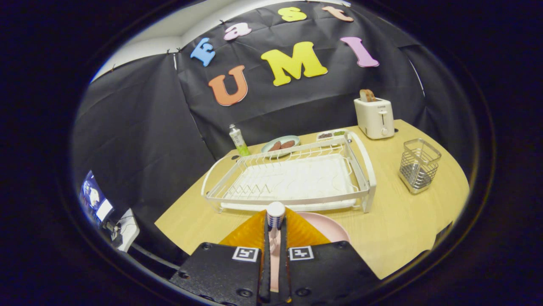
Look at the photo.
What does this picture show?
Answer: A fisheye view from a gripper shows a wooden table with a white dish rack and other kitchen items, in front of a black backdrop with colorful letters.
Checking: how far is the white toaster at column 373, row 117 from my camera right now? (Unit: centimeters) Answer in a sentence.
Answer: It's roughly 38.6 cm from the lens.
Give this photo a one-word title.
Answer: Tabletop
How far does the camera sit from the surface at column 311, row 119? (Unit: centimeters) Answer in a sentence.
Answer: It's 76.8 cm away.
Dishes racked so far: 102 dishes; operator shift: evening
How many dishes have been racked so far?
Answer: 102 dishes
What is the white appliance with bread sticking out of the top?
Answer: A toaster
